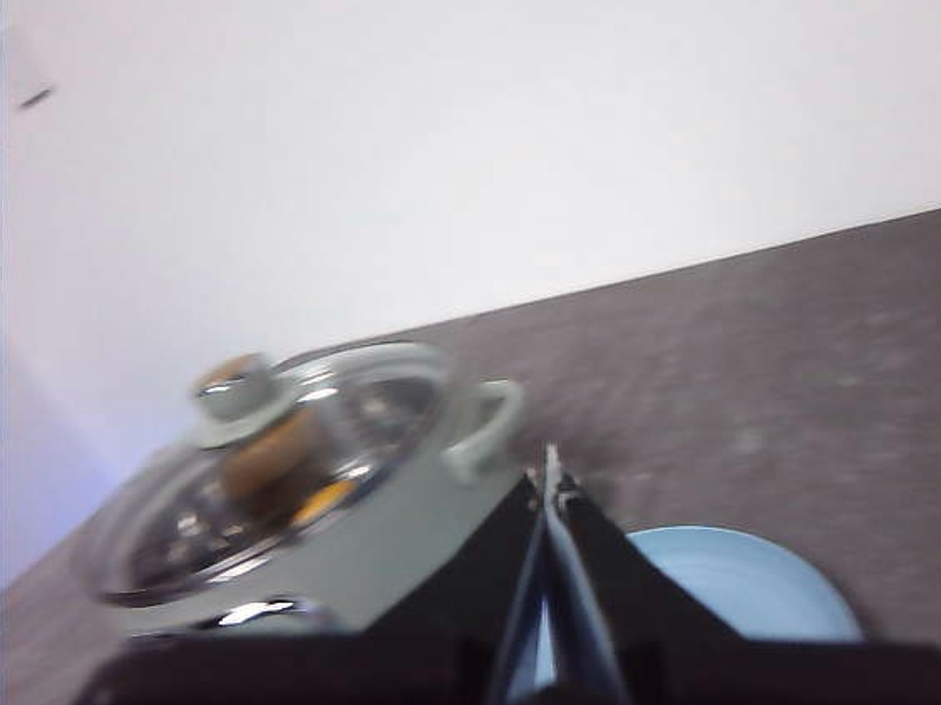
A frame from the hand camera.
Operator: Are the gripper fingertips closer than 20 cm to the steamer seen at (385,550)? Write 1 for yes and 0 for no.
Robot: 0
Operator: Are the gripper fingertips closer than 40 cm to the plate seen at (735,588)? Write 1 for yes and 0 for no.
Robot: 1
